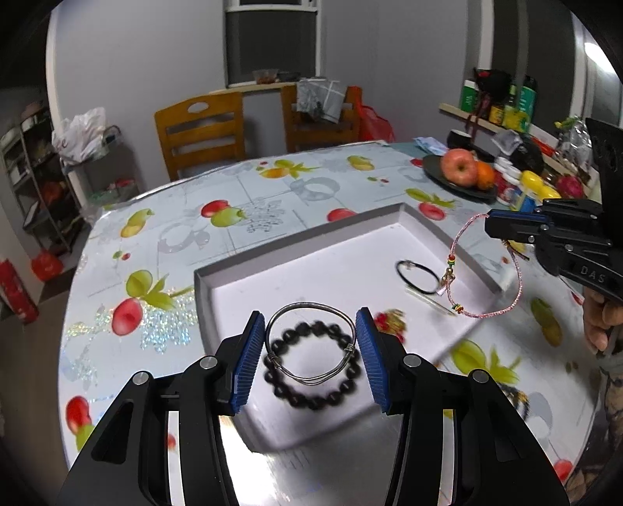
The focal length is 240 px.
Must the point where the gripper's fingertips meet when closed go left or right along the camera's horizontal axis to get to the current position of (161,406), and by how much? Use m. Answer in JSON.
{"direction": "left", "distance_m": 0.055}

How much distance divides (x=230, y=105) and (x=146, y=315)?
0.997 m

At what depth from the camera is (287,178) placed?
1.494ft

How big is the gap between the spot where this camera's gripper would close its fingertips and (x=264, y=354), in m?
0.091

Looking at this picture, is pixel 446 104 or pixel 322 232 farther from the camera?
pixel 446 104

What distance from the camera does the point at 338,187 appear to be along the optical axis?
43.4cm

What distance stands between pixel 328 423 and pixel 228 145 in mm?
1129

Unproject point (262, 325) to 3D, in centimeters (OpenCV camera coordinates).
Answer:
(-2.5, 3.5, 11.7)

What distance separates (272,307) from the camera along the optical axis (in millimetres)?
244

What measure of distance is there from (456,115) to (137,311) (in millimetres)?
1238

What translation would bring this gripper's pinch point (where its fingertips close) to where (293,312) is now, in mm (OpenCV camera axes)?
(-19, 22, 109)

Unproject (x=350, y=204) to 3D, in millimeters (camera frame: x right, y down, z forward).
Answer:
(64, -89, 392)

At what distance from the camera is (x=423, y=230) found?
1.017 ft

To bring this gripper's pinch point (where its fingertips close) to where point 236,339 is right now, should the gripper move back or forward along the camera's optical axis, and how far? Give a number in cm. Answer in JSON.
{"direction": "back", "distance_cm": 3.4}

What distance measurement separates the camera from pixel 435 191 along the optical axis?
443mm

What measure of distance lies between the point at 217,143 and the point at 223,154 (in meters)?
0.078

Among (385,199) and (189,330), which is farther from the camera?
(385,199)

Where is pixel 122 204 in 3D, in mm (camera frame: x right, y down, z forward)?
(-413, -115, 393)

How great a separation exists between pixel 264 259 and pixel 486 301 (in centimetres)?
27.4

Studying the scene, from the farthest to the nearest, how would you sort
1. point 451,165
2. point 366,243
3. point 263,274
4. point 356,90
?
1. point 356,90
2. point 451,165
3. point 366,243
4. point 263,274

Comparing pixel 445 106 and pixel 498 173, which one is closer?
pixel 498 173

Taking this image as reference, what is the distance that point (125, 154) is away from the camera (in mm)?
857

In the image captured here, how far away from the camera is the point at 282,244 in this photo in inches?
10.69

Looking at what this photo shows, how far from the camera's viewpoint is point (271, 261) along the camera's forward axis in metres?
0.277

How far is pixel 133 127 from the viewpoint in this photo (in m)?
0.792

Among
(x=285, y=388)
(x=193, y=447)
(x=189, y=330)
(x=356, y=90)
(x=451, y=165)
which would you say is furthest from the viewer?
(x=356, y=90)

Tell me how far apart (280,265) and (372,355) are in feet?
0.679
